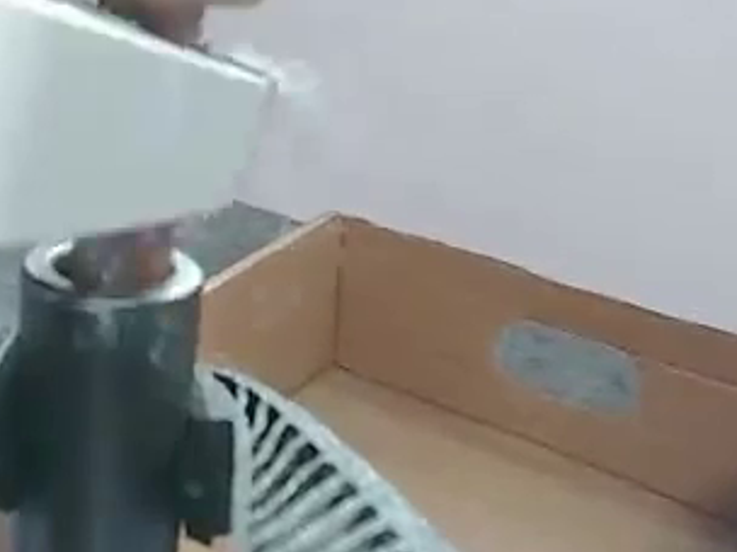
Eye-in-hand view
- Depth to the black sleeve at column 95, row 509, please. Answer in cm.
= 11.3
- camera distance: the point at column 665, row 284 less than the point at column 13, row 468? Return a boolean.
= false
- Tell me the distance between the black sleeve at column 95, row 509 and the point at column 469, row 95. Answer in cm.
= 40.2
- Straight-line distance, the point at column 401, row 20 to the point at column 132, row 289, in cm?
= 40.7
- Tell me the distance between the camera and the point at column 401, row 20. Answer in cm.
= 49.7
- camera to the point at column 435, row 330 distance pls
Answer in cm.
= 40.8
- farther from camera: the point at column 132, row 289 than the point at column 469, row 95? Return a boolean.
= false
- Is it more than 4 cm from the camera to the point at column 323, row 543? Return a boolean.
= true
